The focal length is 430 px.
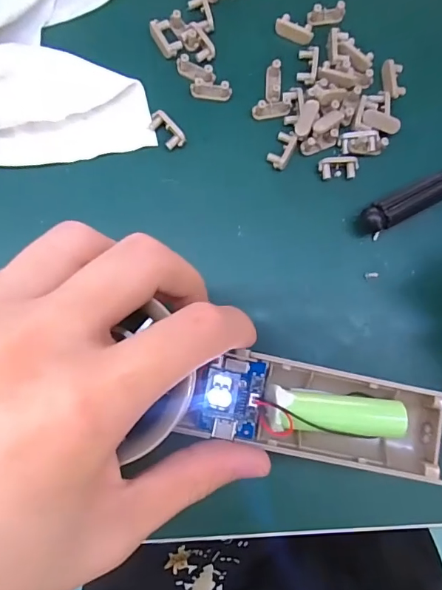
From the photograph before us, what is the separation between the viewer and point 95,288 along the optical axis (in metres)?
0.125

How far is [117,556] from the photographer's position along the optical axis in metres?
0.133

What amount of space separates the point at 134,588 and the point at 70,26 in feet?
1.049

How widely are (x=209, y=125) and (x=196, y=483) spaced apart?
15.9cm

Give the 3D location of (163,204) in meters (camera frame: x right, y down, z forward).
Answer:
(-0.026, -0.042, 0.199)

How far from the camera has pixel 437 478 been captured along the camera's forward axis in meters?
0.165

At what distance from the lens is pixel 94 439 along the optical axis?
4.40 inches

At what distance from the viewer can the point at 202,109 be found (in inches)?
8.24

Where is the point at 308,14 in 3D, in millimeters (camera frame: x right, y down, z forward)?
(44, -140, 216)

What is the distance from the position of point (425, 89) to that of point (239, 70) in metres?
0.095

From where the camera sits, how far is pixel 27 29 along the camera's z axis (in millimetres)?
201

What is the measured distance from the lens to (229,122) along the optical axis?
8.25 inches

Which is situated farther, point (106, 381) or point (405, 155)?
point (405, 155)

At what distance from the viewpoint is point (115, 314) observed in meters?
0.129

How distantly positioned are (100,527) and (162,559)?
0.581 ft

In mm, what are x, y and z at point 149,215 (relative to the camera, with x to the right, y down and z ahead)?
(-32, -36, 196)

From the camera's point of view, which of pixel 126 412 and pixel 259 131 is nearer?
pixel 126 412

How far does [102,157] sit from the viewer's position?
20.1 cm

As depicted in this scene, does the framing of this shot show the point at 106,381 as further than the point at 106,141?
No

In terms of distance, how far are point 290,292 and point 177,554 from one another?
0.625 feet

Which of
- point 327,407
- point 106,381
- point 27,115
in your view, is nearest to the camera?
point 106,381

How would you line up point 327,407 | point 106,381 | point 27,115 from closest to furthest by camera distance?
point 106,381, point 327,407, point 27,115

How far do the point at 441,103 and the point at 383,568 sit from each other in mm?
306
